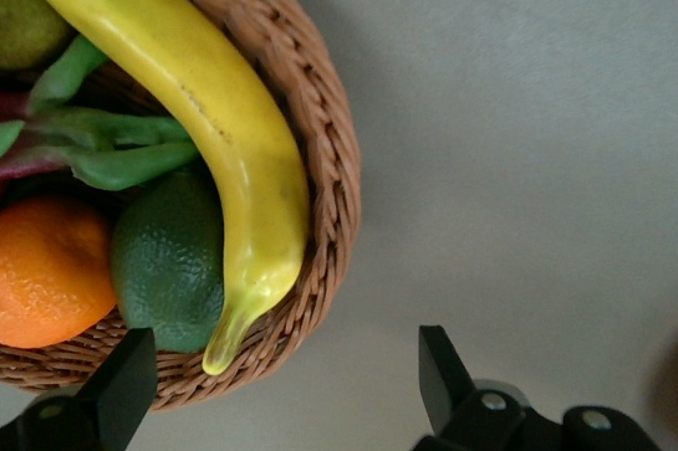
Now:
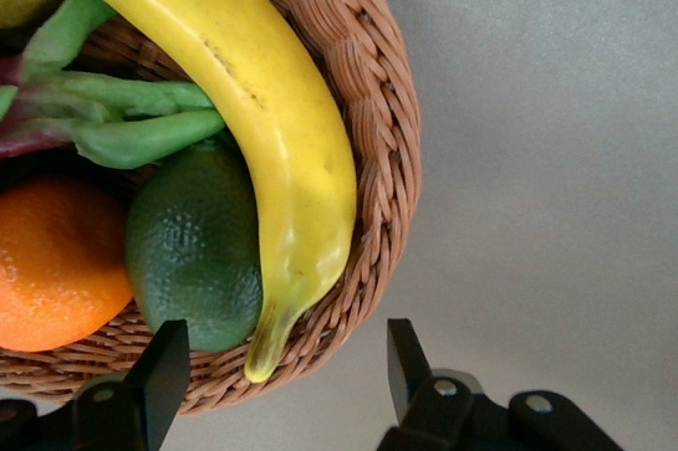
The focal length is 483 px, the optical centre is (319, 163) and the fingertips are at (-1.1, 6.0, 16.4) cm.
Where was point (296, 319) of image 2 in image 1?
[249, 324]
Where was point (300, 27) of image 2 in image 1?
[265, 74]
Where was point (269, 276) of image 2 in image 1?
[229, 285]
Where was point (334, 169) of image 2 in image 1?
[288, 195]
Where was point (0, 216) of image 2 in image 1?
[4, 228]
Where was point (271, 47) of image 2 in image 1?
[238, 92]
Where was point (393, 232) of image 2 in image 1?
[338, 252]
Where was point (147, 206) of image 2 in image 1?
[130, 223]
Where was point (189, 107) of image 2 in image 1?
[170, 138]
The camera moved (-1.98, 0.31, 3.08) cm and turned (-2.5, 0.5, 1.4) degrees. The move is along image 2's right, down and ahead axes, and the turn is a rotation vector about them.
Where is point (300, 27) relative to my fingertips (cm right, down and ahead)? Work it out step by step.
Match in image 1: (265, 74)
Lens distortion: small
Corrected for the turn = (265, 74) rotated by (2.5, -0.5, -1.4) degrees = (258, 53)
Shift in x = 258 − 300 = -42 px
Pixels from centre = 258 − 319 = -61 px
Depth = (focal length × move right − pixels from centre × move ahead) ÷ shift = (483 × (-1.98) − (-61) × 3.08) ÷ (-42) = (-956.34 − (-187.88)) ÷ (-42) = -768.46 ÷ (-42) = 18.3 cm
Right of the camera = (x − centre x) × depth ÷ focal length = (300 − 319) × 18.3 ÷ 483 = -0.7 cm
Down from the camera = (y − centre y) × depth ÷ focal length = (27 − 163) × 18.3 ÷ 483 = -5.2 cm
From the fingertips = (right, down, depth) − fingertips = (-0.7, -5.2, 18.3) − (-1.1, 6.0, 16.4) = (0.4, -11.2, 1.9) cm
Would the fingertips close on that exact spot? no
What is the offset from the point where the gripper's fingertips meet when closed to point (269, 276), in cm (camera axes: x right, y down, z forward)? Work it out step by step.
Match in image 1: (229, 285)
Lens distortion: small
Corrected for the turn = (229, 285) rotated by (2.5, -0.5, -1.4) degrees = (228, 265)
Shift in x = 228 − 269 = -41 px
Pixels from centre = 228 − 319 = -91 px
Depth = (focal length × move right − pixels from centre × move ahead) ÷ shift = (483 × (-1.98) − (-91) × 3.08) ÷ (-41) = (-956.34 − (-280.28)) ÷ (-41) = -676.06 ÷ (-41) = 16.5 cm
Right of the camera = (x − centre x) × depth ÷ focal length = (269 − 319) × 16.5 ÷ 483 = -1.7 cm
Down from the camera = (y − centre y) × depth ÷ focal length = (276 − 163) × 16.5 ÷ 483 = 3.9 cm
From the fingertips = (right, down, depth) − fingertips = (-1.7, 3.9, 16.5) − (-1.1, 6.0, 16.4) = (-0.6, -2.1, 0.1) cm
Would the fingertips close on that exact spot? no
